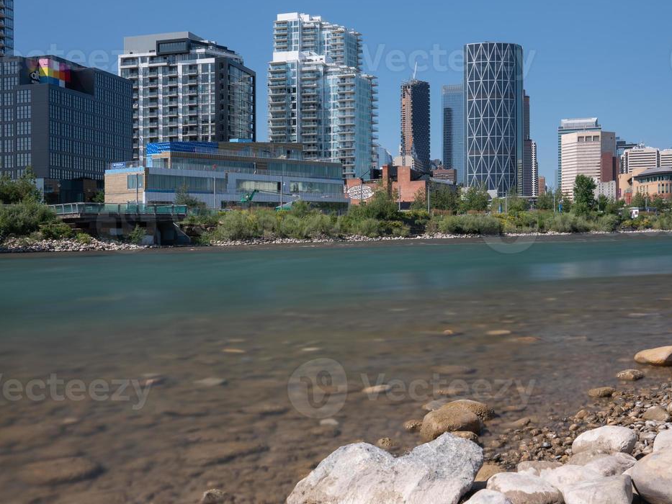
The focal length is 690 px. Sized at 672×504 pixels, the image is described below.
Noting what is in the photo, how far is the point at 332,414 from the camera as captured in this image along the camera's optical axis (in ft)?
29.2

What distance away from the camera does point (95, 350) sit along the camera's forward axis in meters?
15.0

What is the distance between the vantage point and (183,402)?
981 centimetres

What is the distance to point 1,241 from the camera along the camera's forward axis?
73161 mm

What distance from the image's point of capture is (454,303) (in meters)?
21.9

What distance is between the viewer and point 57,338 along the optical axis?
56.0 ft

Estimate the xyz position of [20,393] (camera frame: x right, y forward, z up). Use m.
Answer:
(-4.88, 10.89, -2.20)

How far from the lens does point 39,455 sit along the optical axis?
778cm

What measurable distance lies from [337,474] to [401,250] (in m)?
59.8

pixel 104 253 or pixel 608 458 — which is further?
pixel 104 253

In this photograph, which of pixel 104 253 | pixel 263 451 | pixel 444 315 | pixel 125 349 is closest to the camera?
pixel 263 451

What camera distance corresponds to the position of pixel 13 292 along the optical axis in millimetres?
30243

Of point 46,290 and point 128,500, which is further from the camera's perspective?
point 46,290

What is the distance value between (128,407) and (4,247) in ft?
228

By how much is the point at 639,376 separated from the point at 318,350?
611cm

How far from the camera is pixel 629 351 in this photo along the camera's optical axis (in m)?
12.5

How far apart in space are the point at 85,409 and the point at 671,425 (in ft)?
24.8

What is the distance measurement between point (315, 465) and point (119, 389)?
4879 mm

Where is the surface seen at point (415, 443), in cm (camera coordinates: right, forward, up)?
(90, 770, -215)

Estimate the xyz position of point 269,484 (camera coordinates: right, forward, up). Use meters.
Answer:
(-0.63, 6.64, -2.24)

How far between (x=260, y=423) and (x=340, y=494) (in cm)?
311

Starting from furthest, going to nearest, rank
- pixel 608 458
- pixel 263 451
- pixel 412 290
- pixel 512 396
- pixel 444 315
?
pixel 412 290
pixel 444 315
pixel 512 396
pixel 263 451
pixel 608 458

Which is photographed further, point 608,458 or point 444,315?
point 444,315
